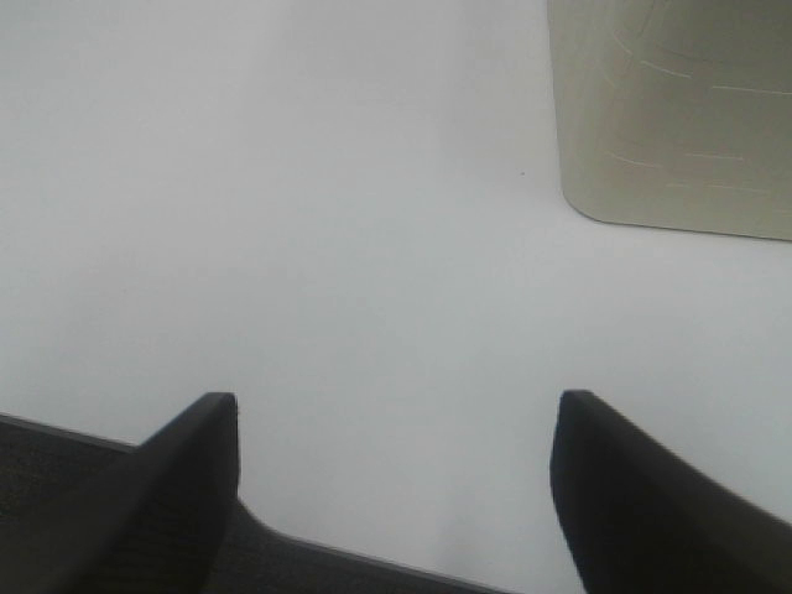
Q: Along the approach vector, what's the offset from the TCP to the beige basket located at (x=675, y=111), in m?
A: about 0.248 meters
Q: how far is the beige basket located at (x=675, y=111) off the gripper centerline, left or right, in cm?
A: right: 15.8 centimeters
